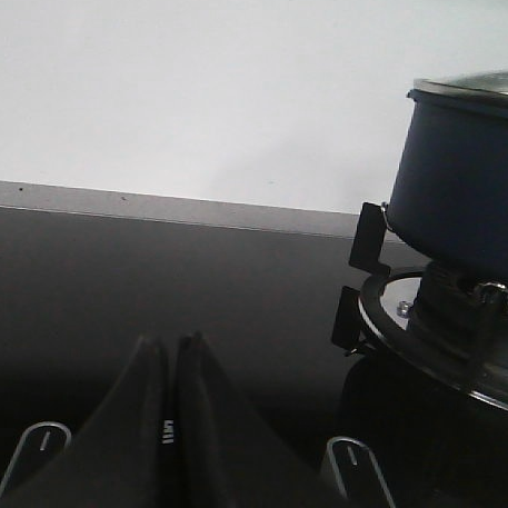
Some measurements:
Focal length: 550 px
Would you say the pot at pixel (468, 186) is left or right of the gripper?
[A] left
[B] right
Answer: [B]
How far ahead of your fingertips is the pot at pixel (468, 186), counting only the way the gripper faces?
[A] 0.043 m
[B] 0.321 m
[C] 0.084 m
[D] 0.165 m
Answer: [D]
